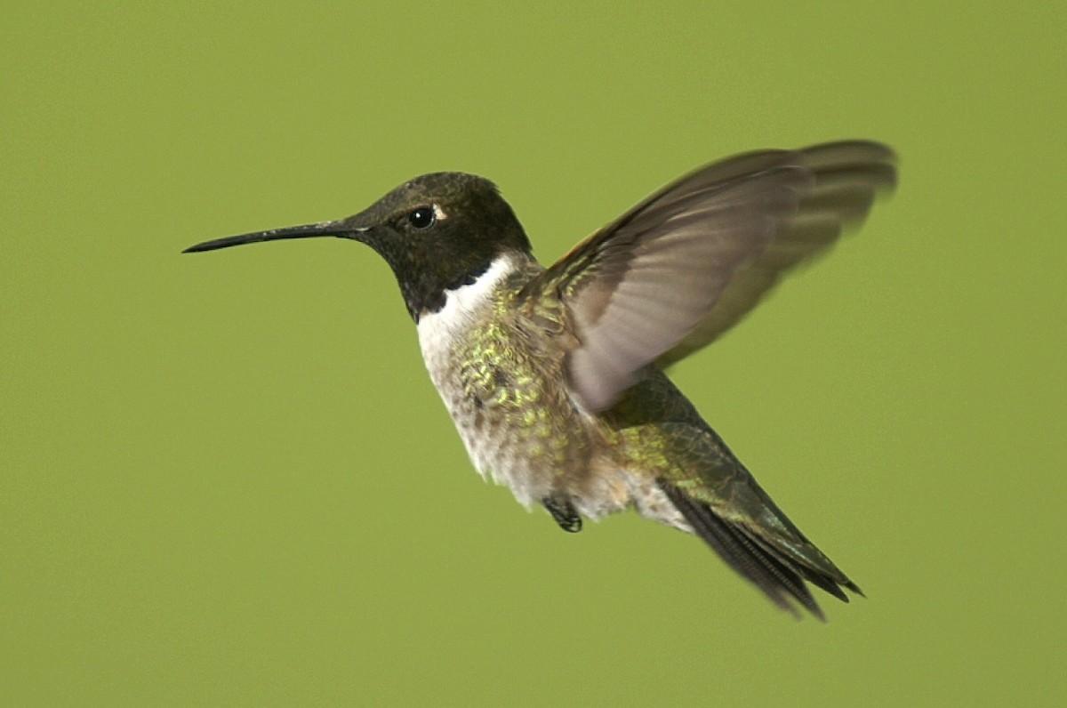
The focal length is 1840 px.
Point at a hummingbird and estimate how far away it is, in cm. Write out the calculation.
Pixel: (617, 339)
Edges: (190, 248), (857, 590)
Apparent size = √((857 - 190)² + (590 - 248)²) = 750 px
Actual size ≈ 8.2 cm
Depth = focal length · actual size / apparent size = 1840 · 8.2 / 750 = 20.1 cm
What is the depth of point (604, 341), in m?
0.19
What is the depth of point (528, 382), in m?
0.20
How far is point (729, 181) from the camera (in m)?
0.18
